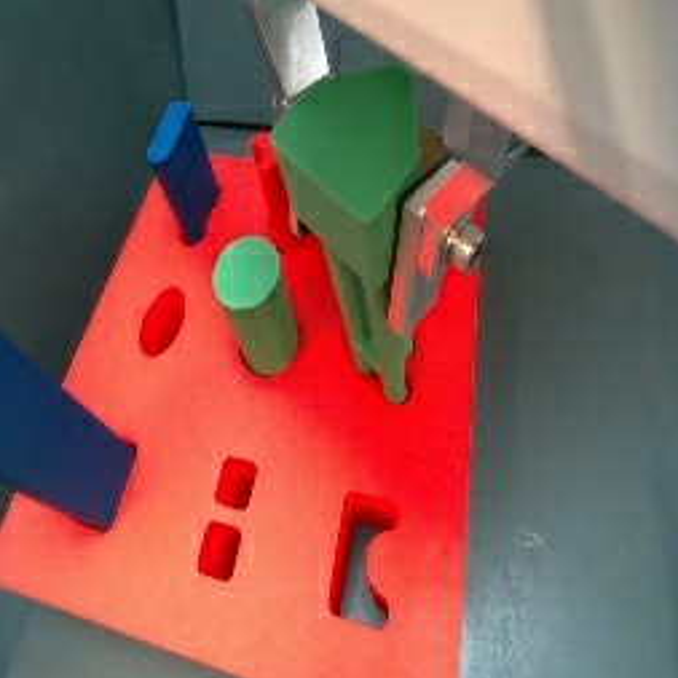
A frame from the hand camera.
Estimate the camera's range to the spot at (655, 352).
Depth: 26.6 cm.
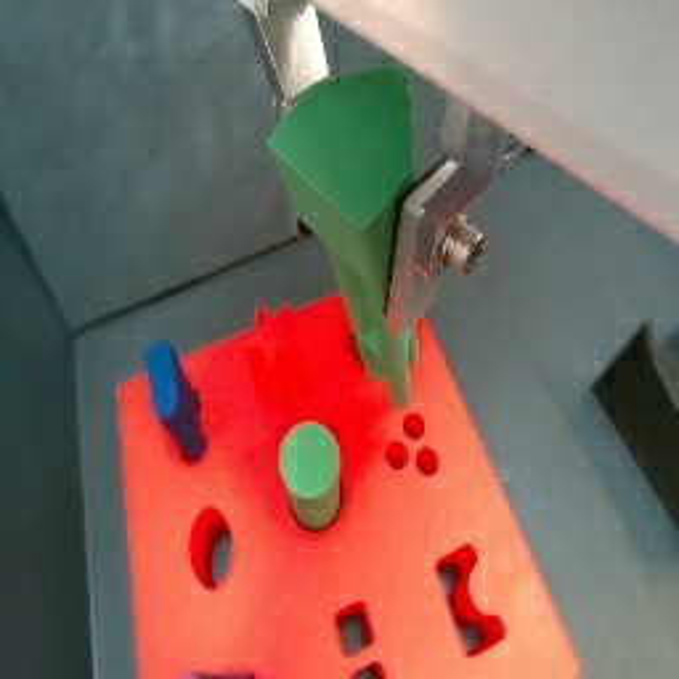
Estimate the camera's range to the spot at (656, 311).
Depth: 37.6 cm.
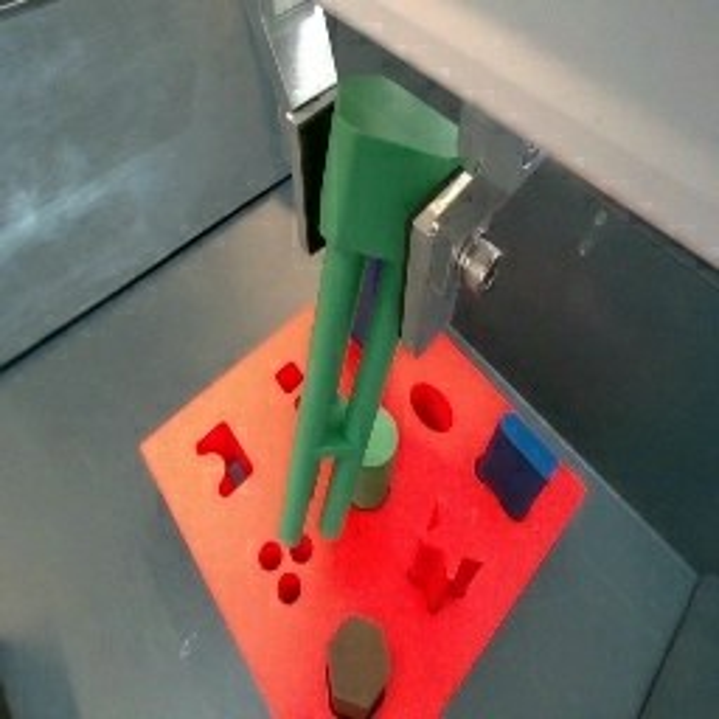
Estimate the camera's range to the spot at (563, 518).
Depth: 30.1 cm.
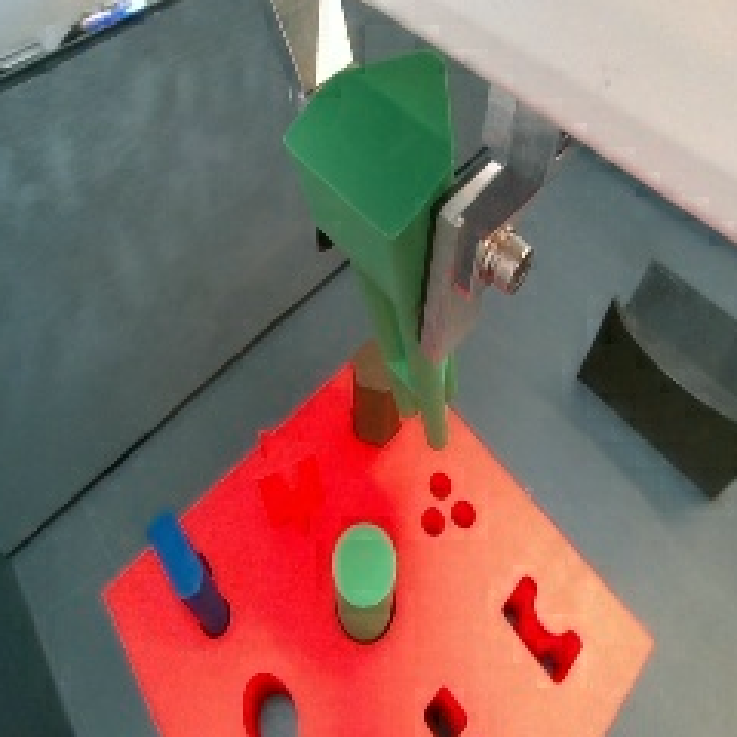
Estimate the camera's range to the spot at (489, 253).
Depth: 10.9 cm.
